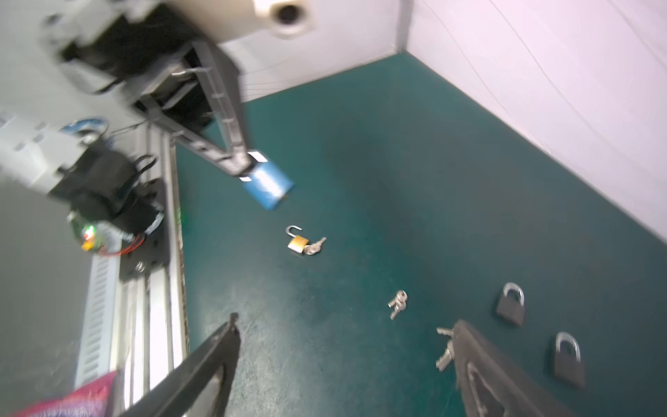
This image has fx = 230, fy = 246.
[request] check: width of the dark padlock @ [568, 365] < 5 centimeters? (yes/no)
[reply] Yes.
